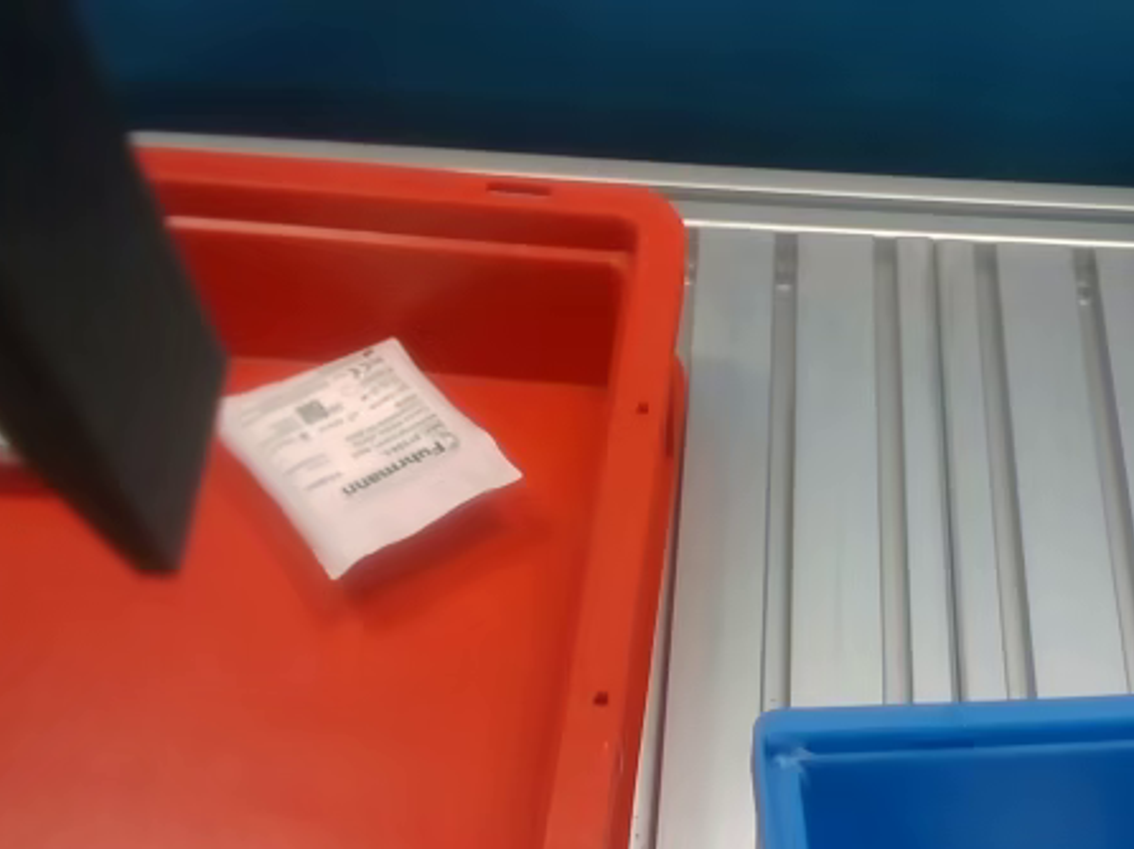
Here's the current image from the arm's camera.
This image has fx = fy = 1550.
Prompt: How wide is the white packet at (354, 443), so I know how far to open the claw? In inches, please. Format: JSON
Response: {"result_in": 2.6}

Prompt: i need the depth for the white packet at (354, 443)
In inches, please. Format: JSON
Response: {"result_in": 20.2}

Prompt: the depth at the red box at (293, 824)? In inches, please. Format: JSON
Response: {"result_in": 18.1}

